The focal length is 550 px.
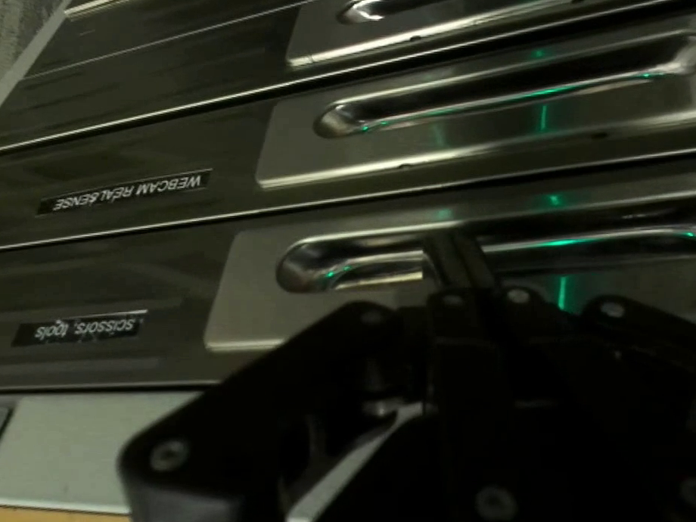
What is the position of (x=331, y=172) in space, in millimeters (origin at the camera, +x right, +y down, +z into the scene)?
(-7, -37, 232)

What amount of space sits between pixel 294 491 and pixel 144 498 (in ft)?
0.075

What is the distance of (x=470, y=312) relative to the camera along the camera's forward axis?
12.1cm

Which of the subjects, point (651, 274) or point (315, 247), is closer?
point (651, 274)

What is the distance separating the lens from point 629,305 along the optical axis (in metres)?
0.120

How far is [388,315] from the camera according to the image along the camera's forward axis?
12.2 centimetres

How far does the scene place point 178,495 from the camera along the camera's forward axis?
8.3cm

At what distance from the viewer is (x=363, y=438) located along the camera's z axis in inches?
4.80

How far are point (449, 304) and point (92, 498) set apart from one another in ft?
0.452

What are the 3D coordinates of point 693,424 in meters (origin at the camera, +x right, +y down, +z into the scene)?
(0.065, 0.031, 0.102)

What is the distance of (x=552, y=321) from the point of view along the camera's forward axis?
0.114m

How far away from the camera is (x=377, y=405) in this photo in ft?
0.412

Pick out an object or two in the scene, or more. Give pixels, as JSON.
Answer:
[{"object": "recessed metal handle", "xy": [616, 231]}]

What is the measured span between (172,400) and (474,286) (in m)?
0.118

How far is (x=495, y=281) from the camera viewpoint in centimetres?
14.0
